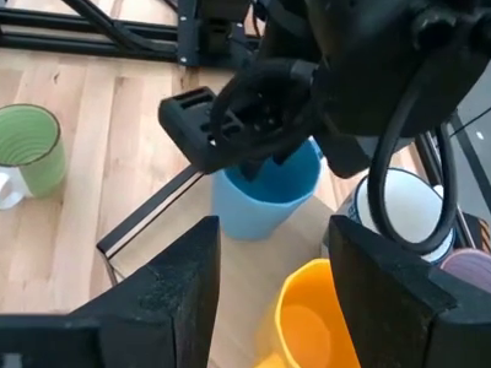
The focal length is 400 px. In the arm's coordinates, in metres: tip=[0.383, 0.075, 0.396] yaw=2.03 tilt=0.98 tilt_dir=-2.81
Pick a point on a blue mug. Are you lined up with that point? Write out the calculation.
Blue mug: at (257, 203)
Spot straight below the gripper: below the picture
Offset right in the picture ~ 0.035 m
Offset up in the picture ~ 0.104 m
Picture right, in the arm's axes = (cos(yaw), sin(yaw)) = (cos(2.03), sin(2.03)) = (-0.443, 0.896)
Picture up, in the arm's axes = (-sin(yaw), cos(yaw)) = (-0.896, -0.443)
Move = offset right * picture right + offset up * picture up = 0.035 * (-0.443, 0.896) + 0.104 * (-0.896, -0.443) = (-0.109, -0.015) m
Goal = tip + move = (0.383, 0.075) + (-0.109, -0.015) = (0.274, 0.060) m
Length of the move = sqrt((-0.109)**2 + (-0.015)**2) = 0.110 m
Lined up (within 0.02 m)? 0.110 >= 0.02, so no
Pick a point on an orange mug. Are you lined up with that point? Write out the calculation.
Orange mug: at (302, 339)
Spot straight below the gripper: below the picture
Offset right in the picture ~ 0.094 m
Offset up in the picture ~ 0.024 m
Picture right, in the arm's axes = (cos(yaw), sin(yaw)) = (cos(2.03), sin(2.03)) = (-0.443, 0.896)
Picture up, in the arm's axes = (-sin(yaw), cos(yaw)) = (-0.896, -0.443)
Move = offset right * picture right + offset up * picture up = 0.094 * (-0.443, 0.896) + 0.024 * (-0.896, -0.443) = (-0.063, 0.074) m
Goal = tip + move = (0.383, 0.075) + (-0.063, 0.074) = (0.320, 0.149) m
Length of the move = sqrt((-0.063)**2 + 0.074**2) = 0.097 m
Lined up (within 0.02 m)? 0.097 >= 0.02, so no
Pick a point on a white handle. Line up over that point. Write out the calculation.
White handle: at (0, 203)
Spot straight below the gripper: below the picture
Offset right in the picture ~ -0.221 m
Offset up in the picture ~ 0.169 m
Picture right, in the arm's axes = (cos(yaw), sin(yaw)) = (cos(2.03), sin(2.03)) = (-0.443, 0.896)
Picture up, in the arm's axes = (-sin(yaw), cos(yaw)) = (-0.896, -0.443)
Move = offset right * picture right + offset up * picture up = -0.221 * (-0.443, 0.896) + 0.169 * (-0.896, -0.443) = (-0.054, -0.273) m
Goal = tip + move = (0.383, 0.075) + (-0.054, -0.273) = (0.329, -0.198) m
Length of the move = sqrt((-0.054)**2 + (-0.273)**2) = 0.278 m
Lined up already (within 0.02 m)? 0.278 >= 0.02, so no
